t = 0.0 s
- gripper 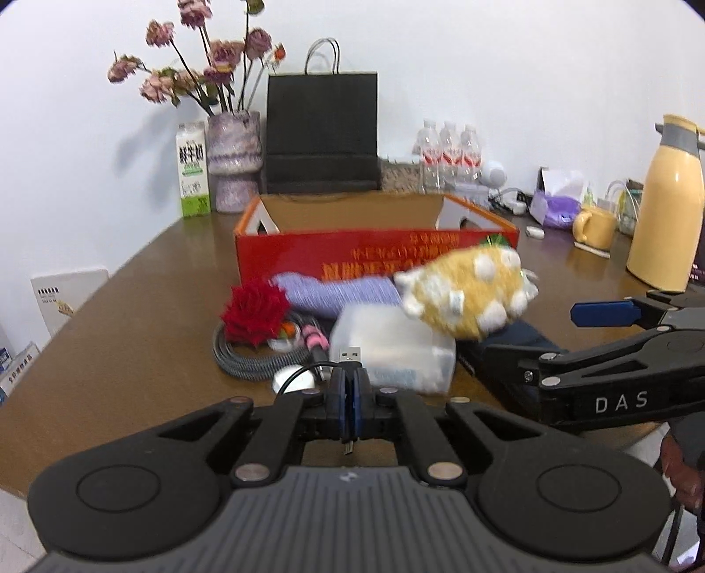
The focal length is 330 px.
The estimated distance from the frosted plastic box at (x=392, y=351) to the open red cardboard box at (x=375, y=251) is 15.2 cm.
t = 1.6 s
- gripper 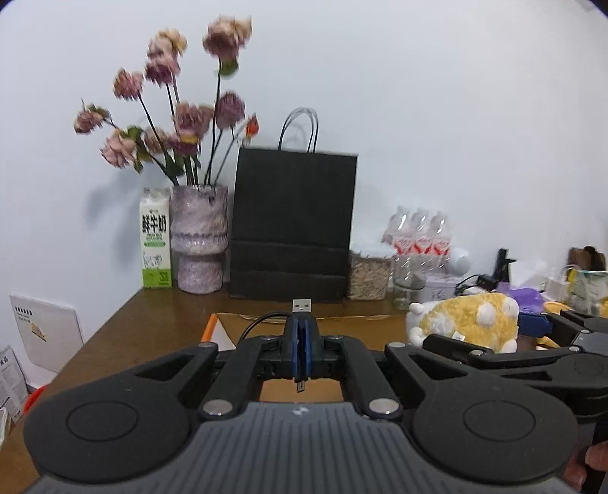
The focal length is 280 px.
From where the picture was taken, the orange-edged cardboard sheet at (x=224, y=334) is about 38.3 cm away.
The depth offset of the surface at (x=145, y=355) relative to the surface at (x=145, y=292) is -21.7 cm.
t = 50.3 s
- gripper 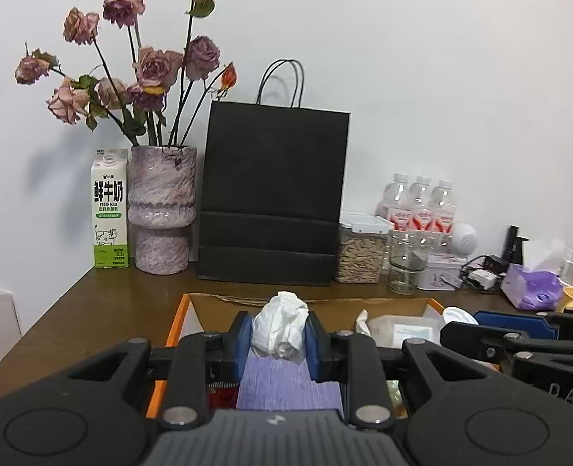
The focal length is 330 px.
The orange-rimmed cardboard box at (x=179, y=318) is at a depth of 31.8 cm.
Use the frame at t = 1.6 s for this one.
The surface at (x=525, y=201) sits 73.8 cm from the camera.
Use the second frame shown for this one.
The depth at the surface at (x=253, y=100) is 62.1 cm.
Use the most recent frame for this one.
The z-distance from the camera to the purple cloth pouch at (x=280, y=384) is 25.7 cm.
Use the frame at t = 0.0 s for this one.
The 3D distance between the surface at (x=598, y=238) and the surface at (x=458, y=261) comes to 60.2 cm.
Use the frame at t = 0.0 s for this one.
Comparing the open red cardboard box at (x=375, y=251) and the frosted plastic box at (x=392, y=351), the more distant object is the open red cardboard box.
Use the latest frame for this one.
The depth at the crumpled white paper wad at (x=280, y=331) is 13.9 cm.
